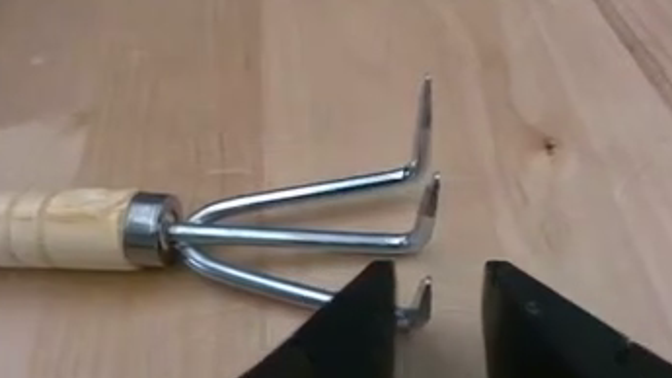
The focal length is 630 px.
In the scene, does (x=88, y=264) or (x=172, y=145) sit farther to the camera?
(x=172, y=145)

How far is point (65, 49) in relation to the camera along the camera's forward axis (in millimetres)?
201

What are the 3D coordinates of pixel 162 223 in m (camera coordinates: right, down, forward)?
(-0.035, 0.007, 0.130)

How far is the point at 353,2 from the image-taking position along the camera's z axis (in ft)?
0.629

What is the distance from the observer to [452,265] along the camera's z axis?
0.410 ft

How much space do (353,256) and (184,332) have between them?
3.6cm

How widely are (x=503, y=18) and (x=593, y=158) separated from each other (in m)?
0.057

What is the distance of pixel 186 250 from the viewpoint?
0.132 m

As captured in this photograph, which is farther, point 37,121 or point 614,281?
point 37,121

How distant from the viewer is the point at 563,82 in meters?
0.153

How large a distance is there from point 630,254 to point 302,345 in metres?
0.077

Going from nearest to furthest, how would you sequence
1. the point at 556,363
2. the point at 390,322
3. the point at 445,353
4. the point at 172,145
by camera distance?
the point at 556,363 → the point at 390,322 → the point at 445,353 → the point at 172,145

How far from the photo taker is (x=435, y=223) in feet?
0.435

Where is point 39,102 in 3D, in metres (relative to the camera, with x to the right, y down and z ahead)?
(-0.084, -0.025, 0.185)

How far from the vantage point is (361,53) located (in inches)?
6.86

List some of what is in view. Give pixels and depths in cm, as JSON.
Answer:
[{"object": "wooden-handled hand fork", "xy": [4, 228], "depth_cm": 13.3}]

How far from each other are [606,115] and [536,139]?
0.71 inches

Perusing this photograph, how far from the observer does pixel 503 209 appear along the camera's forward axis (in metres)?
0.132
